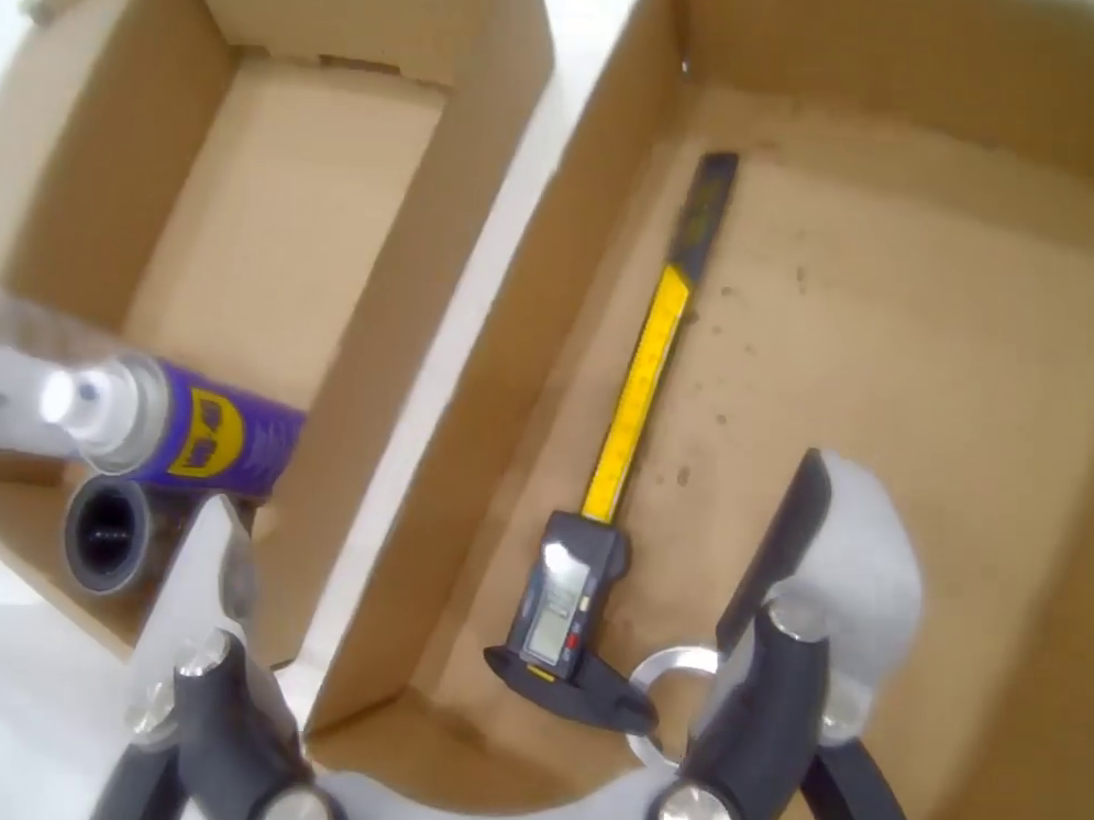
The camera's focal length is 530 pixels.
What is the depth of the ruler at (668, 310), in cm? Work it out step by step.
Physical size ≈ 16.4 cm
Edges: (596, 520), (723, 152)
Size in the image = √((723 - 596)² + (520 - 152)²) = 389 px
Distance from the camera = focal length × physical size / size in the image = 530 × 16.4 / 389 = 22.3 cm
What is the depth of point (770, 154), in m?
0.214
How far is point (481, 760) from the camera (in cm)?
20.9
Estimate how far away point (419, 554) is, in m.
0.194
